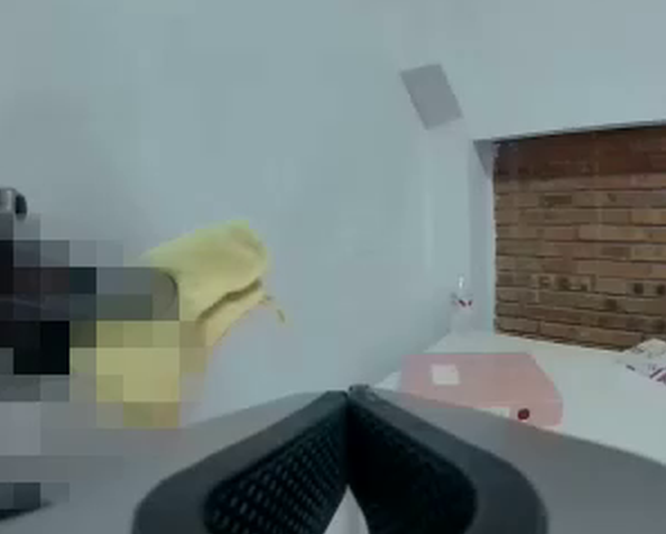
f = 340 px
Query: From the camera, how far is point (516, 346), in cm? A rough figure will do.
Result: 95 centimetres
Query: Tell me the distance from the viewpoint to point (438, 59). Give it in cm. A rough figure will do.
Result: 93 centimetres
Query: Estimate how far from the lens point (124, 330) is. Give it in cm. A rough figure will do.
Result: 19 centimetres
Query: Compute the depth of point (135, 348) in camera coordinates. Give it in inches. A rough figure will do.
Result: 8 inches
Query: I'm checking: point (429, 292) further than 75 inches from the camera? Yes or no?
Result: no
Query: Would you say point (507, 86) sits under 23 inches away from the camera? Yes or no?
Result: no
